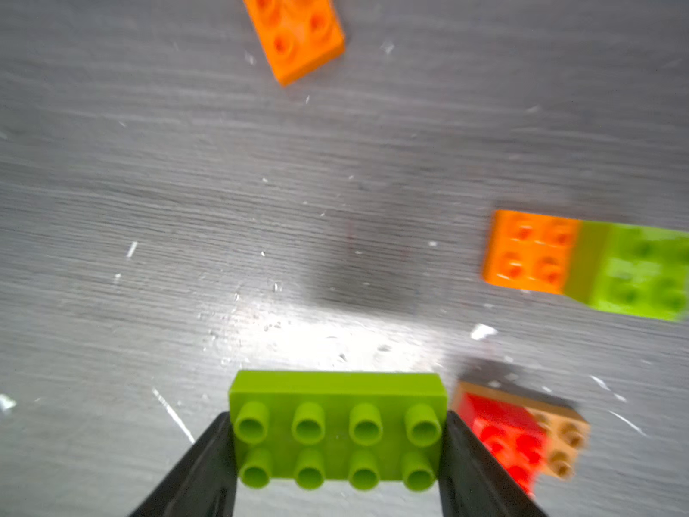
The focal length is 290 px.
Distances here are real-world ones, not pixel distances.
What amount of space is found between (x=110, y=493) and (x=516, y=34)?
0.322 metres

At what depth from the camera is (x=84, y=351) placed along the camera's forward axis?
166 mm

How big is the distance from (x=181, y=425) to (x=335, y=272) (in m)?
0.127

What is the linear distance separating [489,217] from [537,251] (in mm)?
24

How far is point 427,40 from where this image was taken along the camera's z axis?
0.404ft

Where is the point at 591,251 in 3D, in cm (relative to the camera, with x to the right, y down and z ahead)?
(9.7, -0.3, 11.3)

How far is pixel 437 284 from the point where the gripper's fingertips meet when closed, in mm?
75

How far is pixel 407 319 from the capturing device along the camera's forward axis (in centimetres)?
14.6

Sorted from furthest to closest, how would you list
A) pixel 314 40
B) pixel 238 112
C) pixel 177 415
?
1. pixel 177 415
2. pixel 238 112
3. pixel 314 40

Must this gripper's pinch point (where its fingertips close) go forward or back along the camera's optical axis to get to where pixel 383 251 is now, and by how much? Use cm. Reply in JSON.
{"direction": "forward", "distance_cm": 4.6}

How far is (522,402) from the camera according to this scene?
0.144 metres

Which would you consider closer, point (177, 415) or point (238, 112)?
point (238, 112)

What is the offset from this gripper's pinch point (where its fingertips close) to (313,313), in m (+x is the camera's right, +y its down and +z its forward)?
(-0.017, -0.025, 0.055)

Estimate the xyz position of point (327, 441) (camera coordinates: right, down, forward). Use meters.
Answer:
(-0.005, 0.048, 0.082)

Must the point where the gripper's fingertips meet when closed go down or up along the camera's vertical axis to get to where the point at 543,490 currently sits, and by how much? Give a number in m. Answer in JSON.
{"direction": "down", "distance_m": 0.067}

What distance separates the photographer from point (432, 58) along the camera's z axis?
4.89 inches

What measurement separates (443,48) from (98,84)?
6.29 inches

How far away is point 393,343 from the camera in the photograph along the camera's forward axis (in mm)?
149

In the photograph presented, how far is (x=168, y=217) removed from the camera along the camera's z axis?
0.483ft

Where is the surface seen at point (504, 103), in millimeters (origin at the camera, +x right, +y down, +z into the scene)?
(69, -63, 125)

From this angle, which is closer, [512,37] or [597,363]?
[512,37]

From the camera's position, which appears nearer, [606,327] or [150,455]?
[606,327]

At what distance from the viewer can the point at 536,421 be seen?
140 mm

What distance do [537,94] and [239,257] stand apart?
0.153 m

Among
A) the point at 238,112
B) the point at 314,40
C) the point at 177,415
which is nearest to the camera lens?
the point at 314,40

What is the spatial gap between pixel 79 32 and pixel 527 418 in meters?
0.264

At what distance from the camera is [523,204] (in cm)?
13.2
